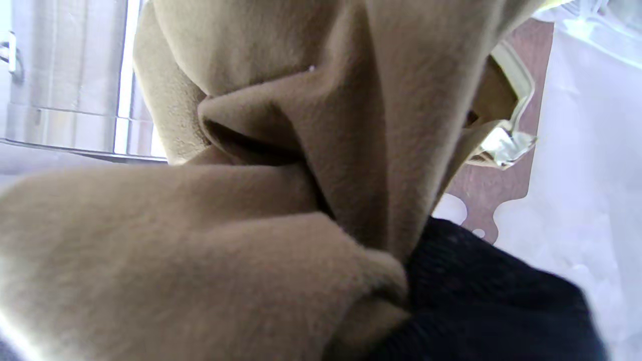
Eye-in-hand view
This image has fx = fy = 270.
**Question:** What's the camera depth reading for the spot at pixel (x=594, y=43) in m? Tell me briefly.
**Answer:** Approximately 0.390 m.

**Question:** distance camera the spot at pixel (x=569, y=202)
In m, please. Tell me briefly.
**Answer:** Roughly 0.399 m from the viewpoint.

**Question:** What's the depth of the spot at pixel (x=581, y=276) in this frame in m? Answer in a sentence.
**Answer:** The camera is 0.418 m from the spot at pixel (x=581, y=276).

**Question:** What depth would a depth sensor at the camera report for the spot at pixel (x=514, y=167) in m? Answer in a sentence.
**Answer:** It's about 0.367 m away.

**Question:** Tell me the distance from the camera to the spot at pixel (x=512, y=211). In m, please. Tell me briefly.
**Answer:** About 0.372 m from the camera.

